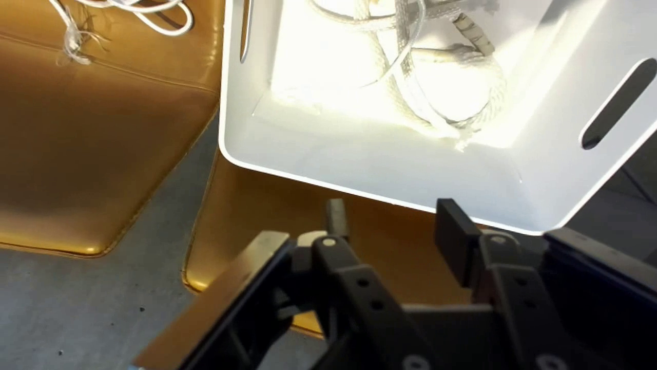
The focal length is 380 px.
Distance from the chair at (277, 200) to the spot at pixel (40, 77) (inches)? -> Around 13.5 in, point to point.
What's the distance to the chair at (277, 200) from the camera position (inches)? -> Its depth is about 18.6 in.
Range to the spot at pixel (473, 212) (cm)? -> The camera is 43.1 cm from the spot at pixel (473, 212).
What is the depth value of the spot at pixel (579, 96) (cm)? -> About 42.4 cm.
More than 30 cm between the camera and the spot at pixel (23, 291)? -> yes
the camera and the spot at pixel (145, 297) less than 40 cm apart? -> no
